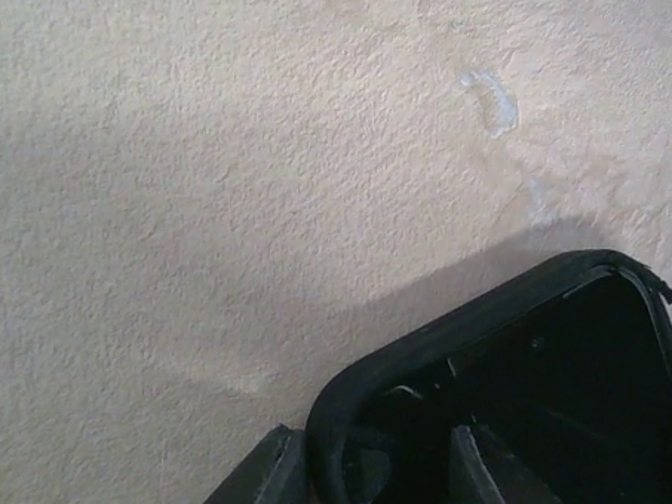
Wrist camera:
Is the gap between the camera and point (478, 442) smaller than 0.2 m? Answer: Yes
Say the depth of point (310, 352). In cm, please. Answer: 10.0
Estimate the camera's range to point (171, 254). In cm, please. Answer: 9.3
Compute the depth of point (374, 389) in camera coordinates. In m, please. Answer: 0.093
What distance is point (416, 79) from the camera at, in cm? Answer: 10.7
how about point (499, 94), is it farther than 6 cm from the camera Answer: Yes
